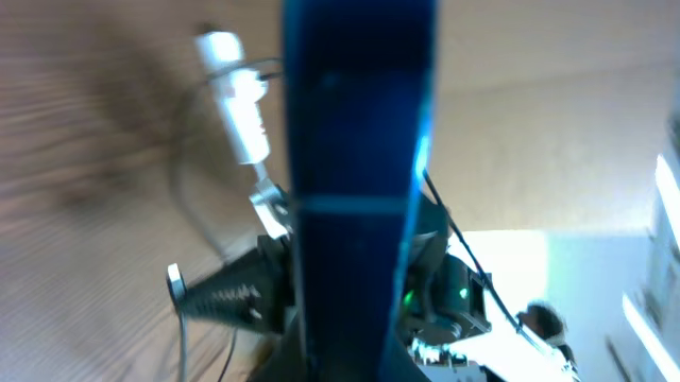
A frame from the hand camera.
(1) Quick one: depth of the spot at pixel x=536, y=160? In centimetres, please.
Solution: 83.1 centimetres.
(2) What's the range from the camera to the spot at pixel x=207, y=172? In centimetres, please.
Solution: 50.6 centimetres.
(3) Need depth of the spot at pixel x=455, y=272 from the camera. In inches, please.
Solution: 12.7 inches.
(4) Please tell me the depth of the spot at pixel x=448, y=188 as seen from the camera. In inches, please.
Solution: 36.8 inches.
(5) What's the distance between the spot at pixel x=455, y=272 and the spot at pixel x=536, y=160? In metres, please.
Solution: 0.643 metres.
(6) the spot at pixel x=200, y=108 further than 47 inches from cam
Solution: No.
